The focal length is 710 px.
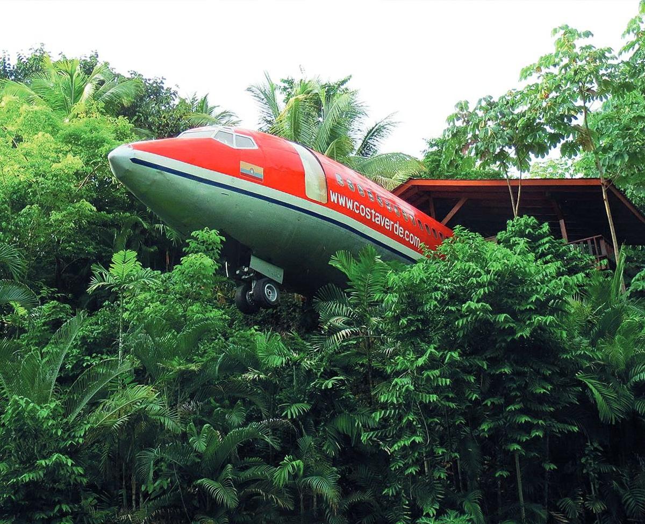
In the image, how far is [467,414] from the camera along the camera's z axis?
1192 cm

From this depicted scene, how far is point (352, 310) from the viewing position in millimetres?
13102

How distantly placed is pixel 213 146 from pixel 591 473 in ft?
31.7

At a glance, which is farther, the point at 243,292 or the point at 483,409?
the point at 243,292

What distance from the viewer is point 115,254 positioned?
13.3 meters

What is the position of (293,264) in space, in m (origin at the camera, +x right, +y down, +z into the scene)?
(-0.68, 0.07, 16.75)

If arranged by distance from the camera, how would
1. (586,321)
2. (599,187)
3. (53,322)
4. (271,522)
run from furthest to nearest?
(599,187) → (53,322) → (586,321) → (271,522)

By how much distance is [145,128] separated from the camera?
2802 cm

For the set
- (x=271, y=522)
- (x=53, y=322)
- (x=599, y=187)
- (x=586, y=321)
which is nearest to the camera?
(x=271, y=522)

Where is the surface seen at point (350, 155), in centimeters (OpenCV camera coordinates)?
(110, -421, 2797)

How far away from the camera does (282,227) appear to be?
50.7 ft

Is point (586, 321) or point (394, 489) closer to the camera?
point (394, 489)

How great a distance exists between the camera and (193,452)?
10.9 meters

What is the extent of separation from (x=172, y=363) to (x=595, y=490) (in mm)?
7339

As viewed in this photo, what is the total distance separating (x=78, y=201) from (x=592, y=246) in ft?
54.9

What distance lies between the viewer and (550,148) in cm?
1819

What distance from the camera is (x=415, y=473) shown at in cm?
1138

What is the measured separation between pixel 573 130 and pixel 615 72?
5.69ft

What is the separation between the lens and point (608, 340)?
494 inches

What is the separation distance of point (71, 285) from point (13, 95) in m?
7.56

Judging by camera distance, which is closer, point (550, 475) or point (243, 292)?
point (550, 475)

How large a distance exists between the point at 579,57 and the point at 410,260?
21.8 feet

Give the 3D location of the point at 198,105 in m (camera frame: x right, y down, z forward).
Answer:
(-5.44, -6.85, 30.88)
